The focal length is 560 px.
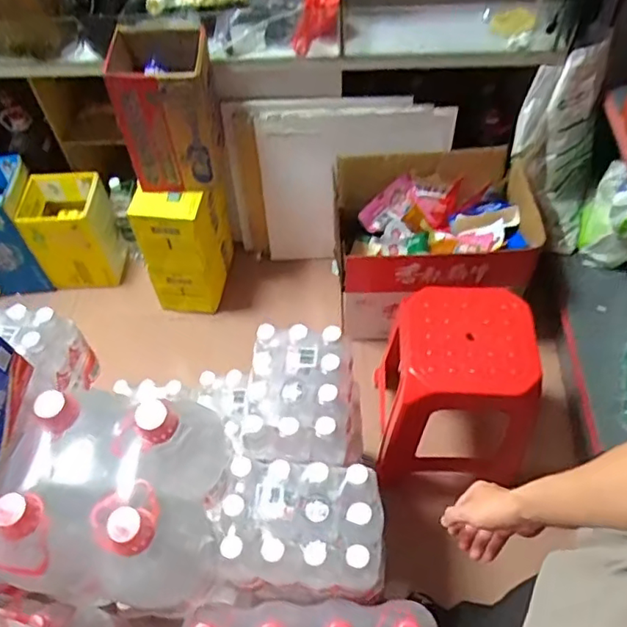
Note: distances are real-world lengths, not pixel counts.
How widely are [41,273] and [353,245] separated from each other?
105.8 centimetres

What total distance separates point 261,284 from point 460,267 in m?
0.771

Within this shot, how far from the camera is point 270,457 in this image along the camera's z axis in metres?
0.922

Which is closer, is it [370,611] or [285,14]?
[370,611]

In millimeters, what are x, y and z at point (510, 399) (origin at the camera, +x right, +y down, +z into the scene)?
(411, 179, 1171)

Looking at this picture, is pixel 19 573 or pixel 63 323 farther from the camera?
pixel 63 323

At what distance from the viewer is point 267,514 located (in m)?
0.828

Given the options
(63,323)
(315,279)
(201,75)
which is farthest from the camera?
(315,279)

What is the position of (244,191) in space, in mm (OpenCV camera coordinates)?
(-224, -394, 1799)

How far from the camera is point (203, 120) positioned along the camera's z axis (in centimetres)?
142.3

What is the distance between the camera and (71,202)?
1.837 meters

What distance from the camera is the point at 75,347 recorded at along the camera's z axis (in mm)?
1114

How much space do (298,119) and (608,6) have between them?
2.817 ft

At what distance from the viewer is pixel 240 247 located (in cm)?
198.5

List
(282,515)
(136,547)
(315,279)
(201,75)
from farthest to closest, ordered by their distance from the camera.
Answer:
(315,279)
(201,75)
(282,515)
(136,547)

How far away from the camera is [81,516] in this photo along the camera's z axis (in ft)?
2.573

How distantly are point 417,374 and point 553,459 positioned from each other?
2.208 feet

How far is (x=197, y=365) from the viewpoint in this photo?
186.7 cm

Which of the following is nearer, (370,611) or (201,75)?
(370,611)

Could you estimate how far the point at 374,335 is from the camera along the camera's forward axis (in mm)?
1703

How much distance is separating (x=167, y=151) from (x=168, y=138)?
45 mm

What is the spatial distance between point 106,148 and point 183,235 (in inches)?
19.93

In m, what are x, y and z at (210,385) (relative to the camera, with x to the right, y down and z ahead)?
(-0.227, 0.159, 1.217)
